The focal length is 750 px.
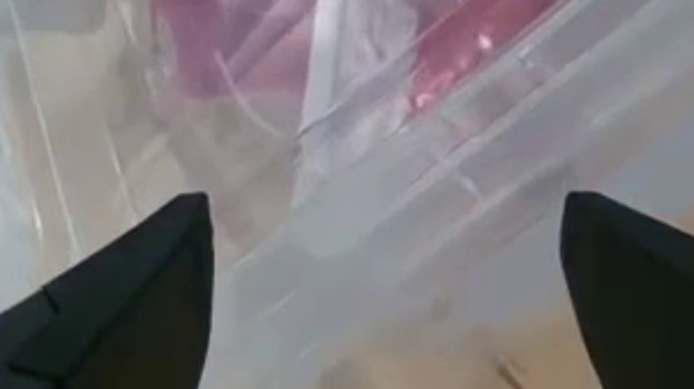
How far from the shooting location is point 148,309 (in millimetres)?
76

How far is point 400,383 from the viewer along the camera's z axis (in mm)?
270

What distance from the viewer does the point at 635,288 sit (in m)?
0.089

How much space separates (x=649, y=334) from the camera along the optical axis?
8.7 centimetres

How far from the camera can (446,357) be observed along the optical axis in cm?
26.4

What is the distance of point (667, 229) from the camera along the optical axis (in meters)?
0.093

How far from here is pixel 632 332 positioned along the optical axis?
0.091 meters

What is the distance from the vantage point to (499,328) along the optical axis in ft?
0.840

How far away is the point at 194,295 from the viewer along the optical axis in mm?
92
